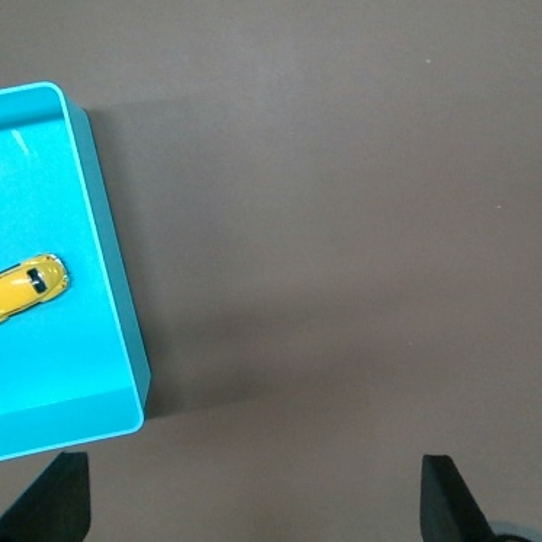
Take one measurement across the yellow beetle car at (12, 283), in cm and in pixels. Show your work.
True size ~ 4.4 cm
Edges: (6, 268), (23, 310)
Size in pixels = sqrt((23 - 6)**2 + (310 - 268)**2) = 45 px
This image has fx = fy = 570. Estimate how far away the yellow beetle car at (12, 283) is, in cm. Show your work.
Depth = focal length * true size / size in pixels = 570 * 4.4 / 45 = 55.7 cm
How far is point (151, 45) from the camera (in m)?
0.565
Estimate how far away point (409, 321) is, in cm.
62.7
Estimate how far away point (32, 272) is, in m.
0.555
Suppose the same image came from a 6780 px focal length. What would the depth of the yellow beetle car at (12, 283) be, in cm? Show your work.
Depth = focal length * true size / size in pixels = 6780 * 4.4 / 45 = 662.9 cm
